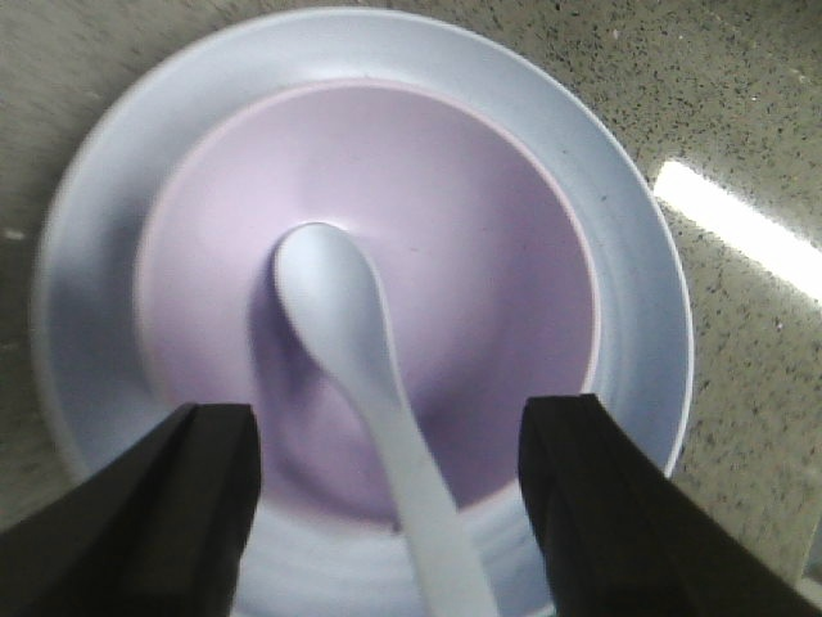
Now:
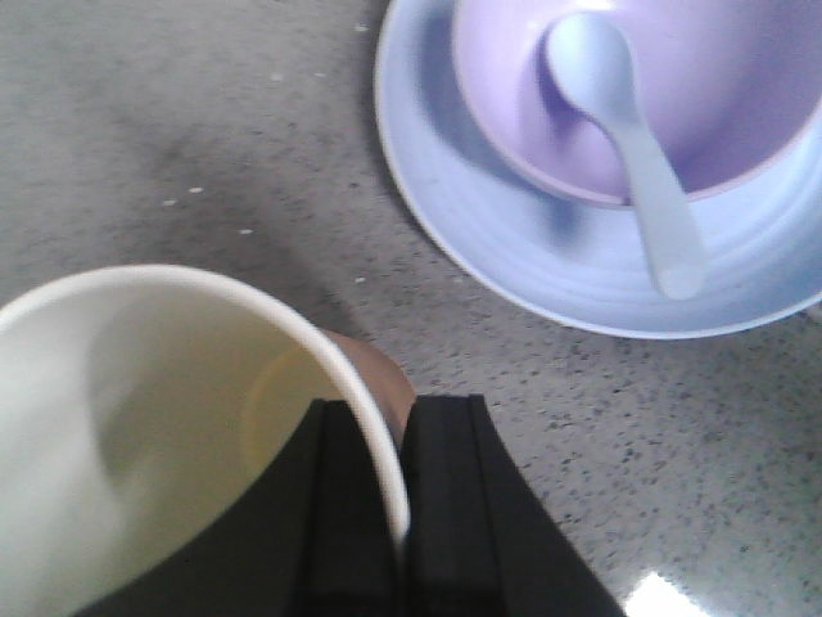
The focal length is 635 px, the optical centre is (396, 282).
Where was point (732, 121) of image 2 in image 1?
[495, 369]
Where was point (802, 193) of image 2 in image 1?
hidden
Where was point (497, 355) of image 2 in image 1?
out of view
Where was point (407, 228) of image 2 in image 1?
hidden
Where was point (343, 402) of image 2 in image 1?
on the gripper
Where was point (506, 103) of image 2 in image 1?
[229, 351]
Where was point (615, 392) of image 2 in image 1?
out of view
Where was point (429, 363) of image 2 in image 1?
out of view
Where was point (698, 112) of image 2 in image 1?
[456, 346]
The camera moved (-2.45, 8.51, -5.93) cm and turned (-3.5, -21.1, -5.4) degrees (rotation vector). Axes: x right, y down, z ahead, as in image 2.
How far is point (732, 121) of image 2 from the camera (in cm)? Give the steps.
Same point in image 1: (495, 369)
Lens distortion: small
Corrected for the turn = (495, 369) rotated by (3.5, 21.1, 5.4) degrees = (751, 361)
Disparity in y = 361 - 121 = 240 px
Pixels from centre = 361 - 282 = 79 px
Depth = (focal length * move down - pixels from centre * move ahead) / disparity = (635 * 8.51 - 79 * (-5.93)) / 240 = (5403.85 - (-468.47)) / 240 = 5872.32 / 240 = 24.5 cm
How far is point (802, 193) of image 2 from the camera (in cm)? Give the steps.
Same point in image 1: hidden, so can't triangulate
Depth by eye ~ 26.4 cm
